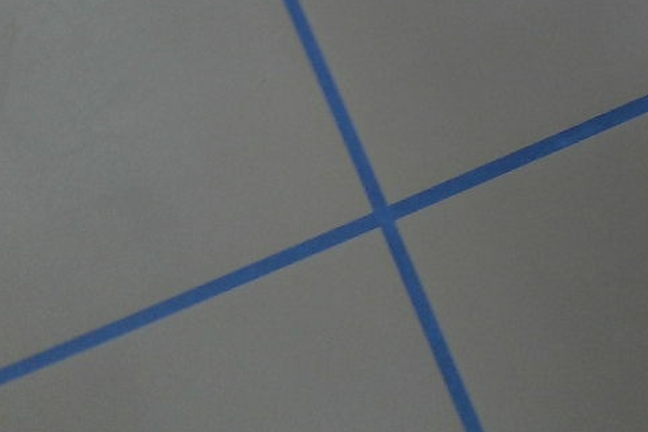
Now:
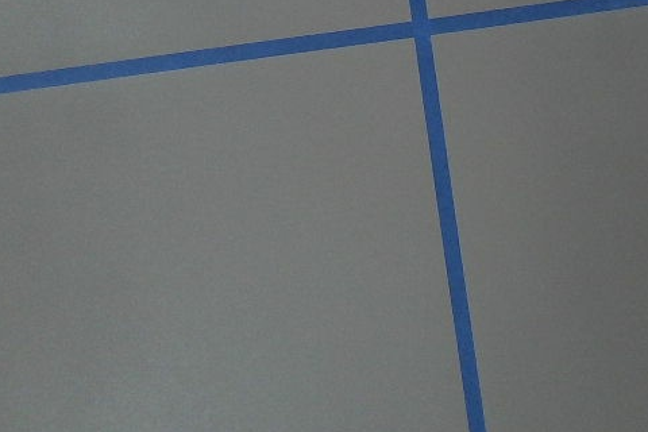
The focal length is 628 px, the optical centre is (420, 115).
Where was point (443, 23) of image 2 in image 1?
[404, 205]
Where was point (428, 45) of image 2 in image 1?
[396, 231]
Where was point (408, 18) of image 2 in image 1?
[368, 209]
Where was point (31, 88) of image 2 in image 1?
[36, 371]
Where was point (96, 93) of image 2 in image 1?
[95, 362]
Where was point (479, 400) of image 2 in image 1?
out of view
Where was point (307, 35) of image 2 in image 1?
[277, 253]
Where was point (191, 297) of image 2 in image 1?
out of view
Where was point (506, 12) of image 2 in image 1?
[460, 179]
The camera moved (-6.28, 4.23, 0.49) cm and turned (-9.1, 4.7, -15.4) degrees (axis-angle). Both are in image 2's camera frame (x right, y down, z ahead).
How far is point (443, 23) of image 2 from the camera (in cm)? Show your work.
In image 1: (404, 205)
Lens distortion: small
With the camera's turn undone = (404, 205) rotated by (9.1, -4.7, 15.4) degrees = (343, 92)
Shift in x = 343 - 443 = -100 px
Pixels from centre = 343 - 420 = -77 px
Depth = (focal length · move right - pixels from centre · move ahead) / shift = (628 · (-6.28) - (-77) · 0.49) / (-100) = (-3943.84 - (-37.73)) / (-100) = -3906.11 / (-100) = 39.1 cm
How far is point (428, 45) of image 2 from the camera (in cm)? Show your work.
In image 1: (396, 231)
Lens distortion: small
With the camera's turn undone = (396, 231) rotated by (9.1, -4.7, 15.4) degrees = (329, 114)
Shift in x = 329 - 428 = -99 px
Pixels from centre = 329 - 420 = -91 px
Depth = (focal length · move right - pixels from centre · move ahead) / shift = (628 · (-6.28) - (-91) · 0.49) / (-99) = (-3943.84 - (-44.59)) / (-99) = -3899.25 / (-99) = 39.4 cm
